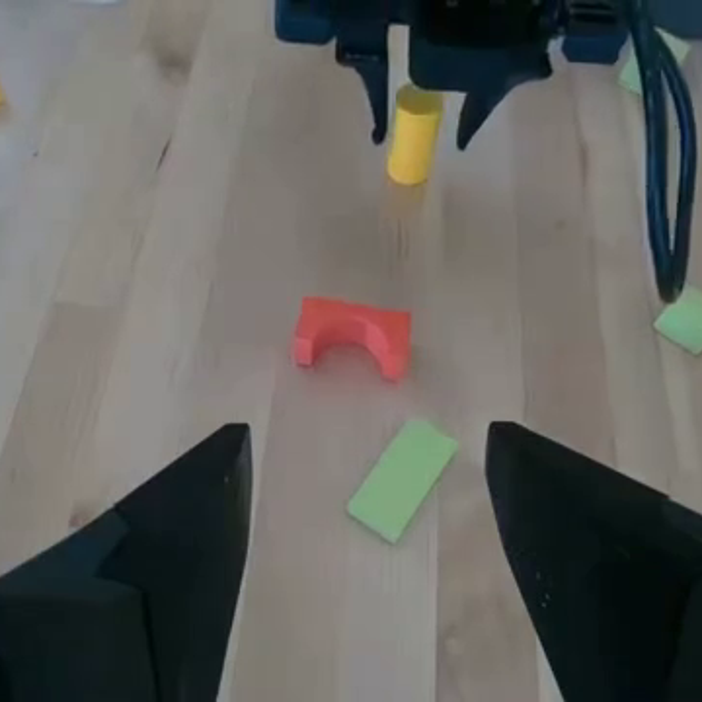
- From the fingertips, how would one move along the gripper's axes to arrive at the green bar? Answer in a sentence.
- Your fingertips get to the green bar if you move the hand 1.3 inches to the right, 4.8 inches down and 7.3 inches forward.
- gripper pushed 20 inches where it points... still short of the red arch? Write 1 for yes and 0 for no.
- 0
